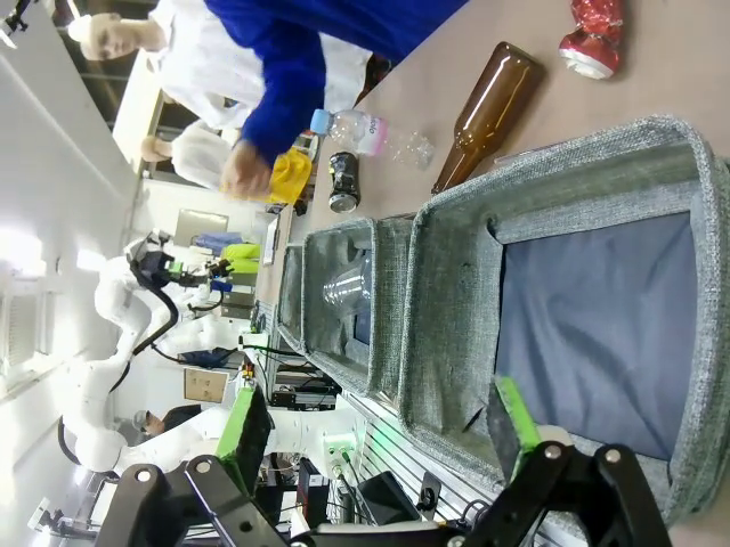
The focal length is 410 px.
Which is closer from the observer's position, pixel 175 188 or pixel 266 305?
pixel 266 305

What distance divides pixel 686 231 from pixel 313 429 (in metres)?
0.934

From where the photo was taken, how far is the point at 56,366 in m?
2.823

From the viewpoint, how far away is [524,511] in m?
0.077

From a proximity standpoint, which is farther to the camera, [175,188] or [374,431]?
[175,188]

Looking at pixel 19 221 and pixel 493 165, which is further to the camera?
pixel 19 221

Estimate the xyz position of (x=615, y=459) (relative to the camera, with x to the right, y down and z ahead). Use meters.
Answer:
(0.065, 0.046, 0.087)

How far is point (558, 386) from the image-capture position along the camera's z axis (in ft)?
0.988

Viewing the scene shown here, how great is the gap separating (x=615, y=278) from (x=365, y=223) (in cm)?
31.6

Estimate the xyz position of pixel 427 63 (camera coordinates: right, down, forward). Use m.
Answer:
(0.099, -0.358, 0.603)

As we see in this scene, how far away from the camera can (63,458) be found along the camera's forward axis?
2.776m

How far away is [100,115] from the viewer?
336.2 cm

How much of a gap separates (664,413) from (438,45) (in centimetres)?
58.8

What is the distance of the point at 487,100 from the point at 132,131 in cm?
566.1

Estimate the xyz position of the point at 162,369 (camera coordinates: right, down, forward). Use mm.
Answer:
(-2771, 1189, 5061)

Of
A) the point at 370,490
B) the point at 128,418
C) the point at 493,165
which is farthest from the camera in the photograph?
the point at 128,418

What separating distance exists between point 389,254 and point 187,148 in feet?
7.335

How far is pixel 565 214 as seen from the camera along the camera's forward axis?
312 mm

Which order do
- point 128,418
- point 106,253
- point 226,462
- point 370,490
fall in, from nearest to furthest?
point 226,462, point 370,490, point 106,253, point 128,418

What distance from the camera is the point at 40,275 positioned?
2514 millimetres

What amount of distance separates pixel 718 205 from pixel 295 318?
977 millimetres

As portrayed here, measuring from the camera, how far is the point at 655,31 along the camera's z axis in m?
0.223

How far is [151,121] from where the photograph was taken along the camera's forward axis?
15.932 ft
